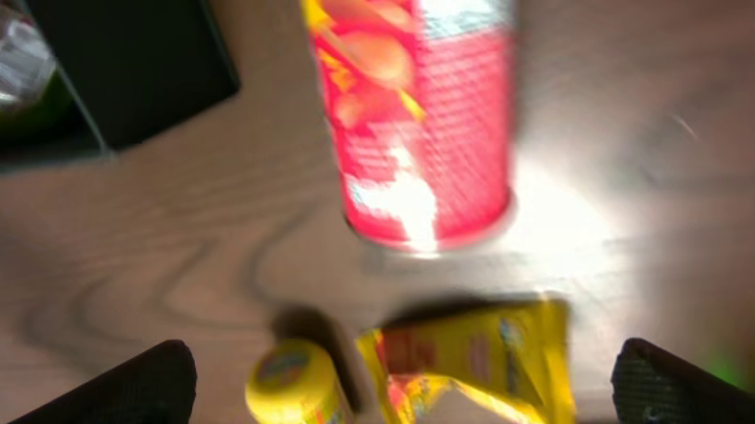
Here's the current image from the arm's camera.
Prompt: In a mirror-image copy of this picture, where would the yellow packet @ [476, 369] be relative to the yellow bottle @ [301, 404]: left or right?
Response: left

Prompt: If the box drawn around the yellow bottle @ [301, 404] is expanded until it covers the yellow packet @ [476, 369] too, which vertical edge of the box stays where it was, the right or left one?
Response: left

